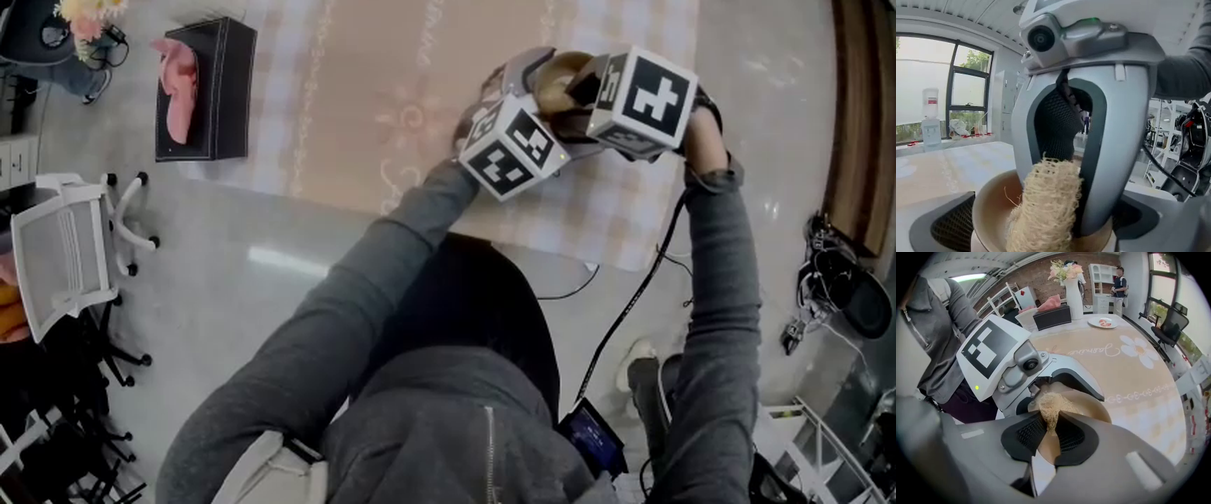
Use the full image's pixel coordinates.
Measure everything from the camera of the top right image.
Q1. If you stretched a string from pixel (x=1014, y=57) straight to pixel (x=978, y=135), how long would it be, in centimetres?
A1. Roughly 223.8 cm in a straight line.

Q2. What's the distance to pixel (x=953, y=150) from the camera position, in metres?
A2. Looks like 0.252 m.

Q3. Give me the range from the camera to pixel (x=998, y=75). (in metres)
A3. Somewhere near 2.083 m.

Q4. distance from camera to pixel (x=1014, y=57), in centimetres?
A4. Pixel (x=1014, y=57) sits about 258.3 cm away.

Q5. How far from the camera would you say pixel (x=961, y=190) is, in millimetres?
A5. Pixel (x=961, y=190) sits about 110 mm away.

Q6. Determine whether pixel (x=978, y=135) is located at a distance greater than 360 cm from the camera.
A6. no

